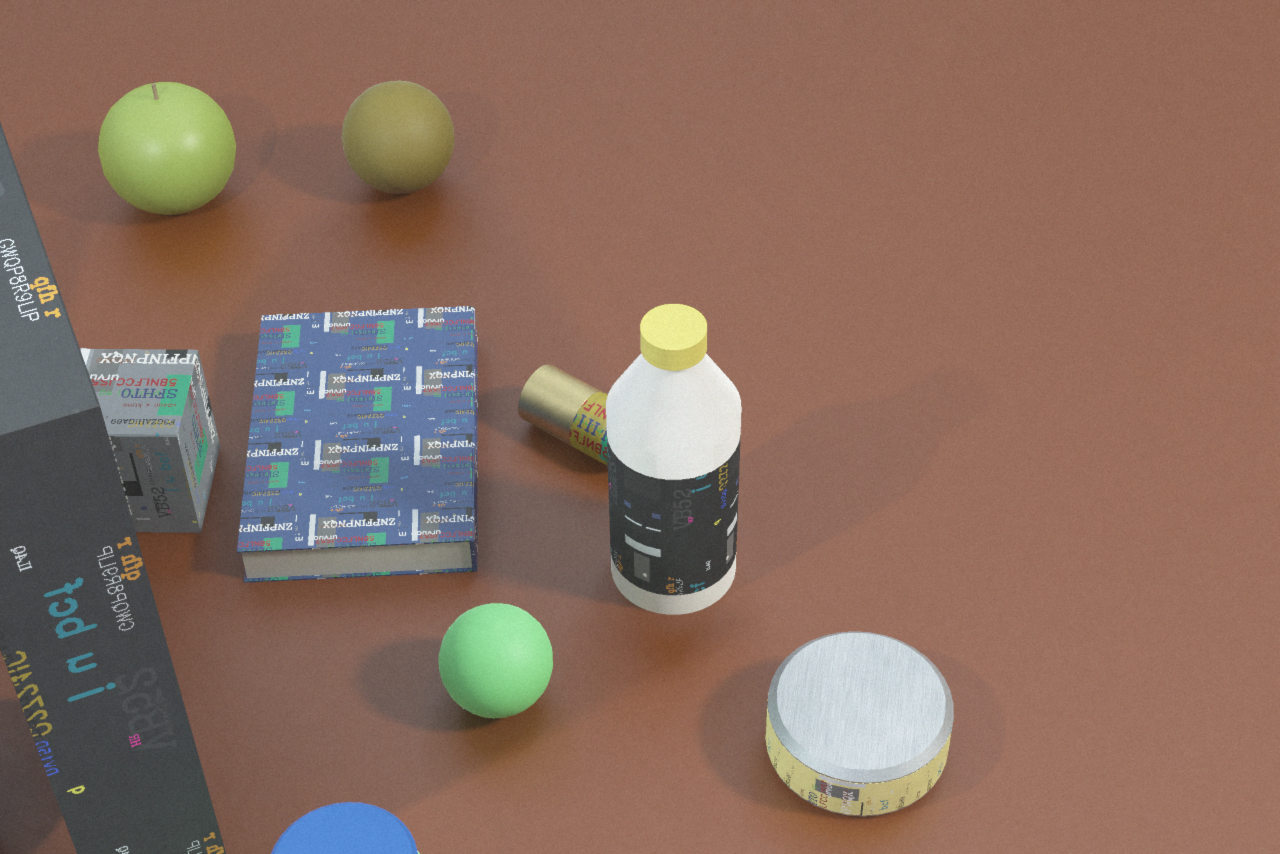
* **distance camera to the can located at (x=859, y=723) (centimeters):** 94.5
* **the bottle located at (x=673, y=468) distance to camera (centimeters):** 95.7
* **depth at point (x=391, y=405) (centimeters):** 110.3
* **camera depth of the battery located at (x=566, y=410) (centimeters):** 109.2
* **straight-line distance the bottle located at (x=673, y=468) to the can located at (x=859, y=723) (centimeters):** 14.3
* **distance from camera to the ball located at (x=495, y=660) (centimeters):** 95.6
